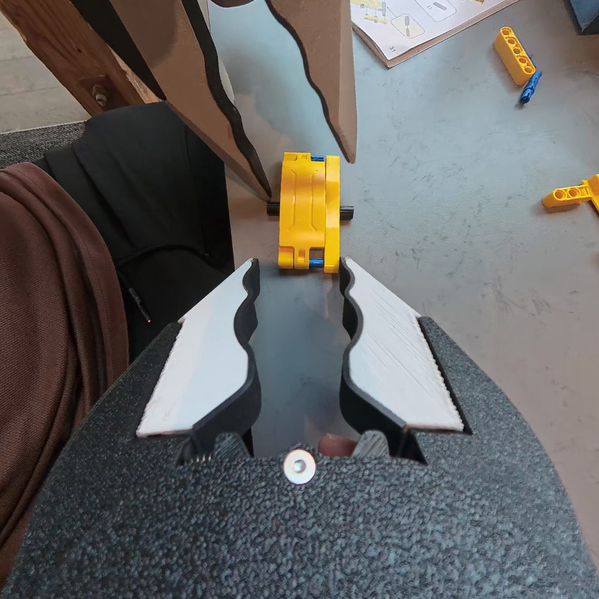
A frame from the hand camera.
- depth reading for the open instruction booklet at (436, 6): 185 millimeters
- camera range to the yellow beam at (514, 55): 169 millimeters
- 3D distance between the spot at pixel (484, 443) and the yellow beam at (514, 55): 236 millimeters
- depth to the blue pin at (530, 87): 167 millimeters
- viewer distance to the spot at pixel (22, 156): 963 millimeters
